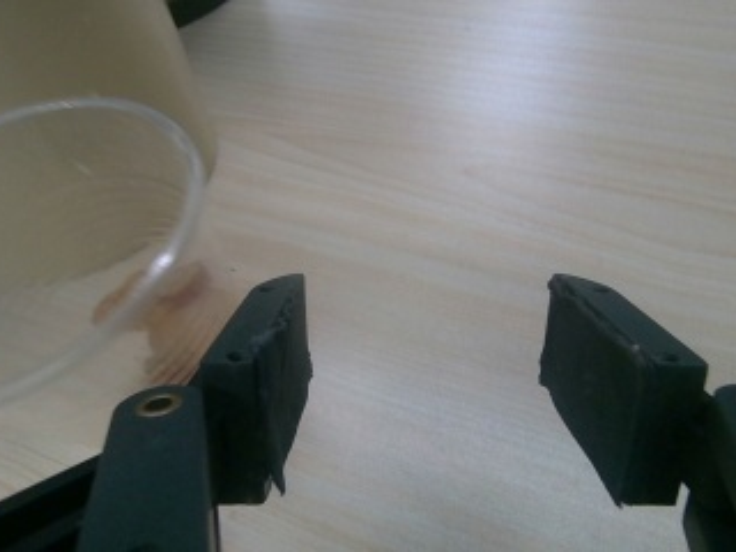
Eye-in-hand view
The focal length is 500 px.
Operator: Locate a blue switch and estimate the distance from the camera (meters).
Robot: I can't see the blue switch here.
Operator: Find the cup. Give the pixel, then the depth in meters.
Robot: <33, 251>, 0.195 m
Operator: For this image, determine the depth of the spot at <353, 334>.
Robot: Roughly 0.185 m.
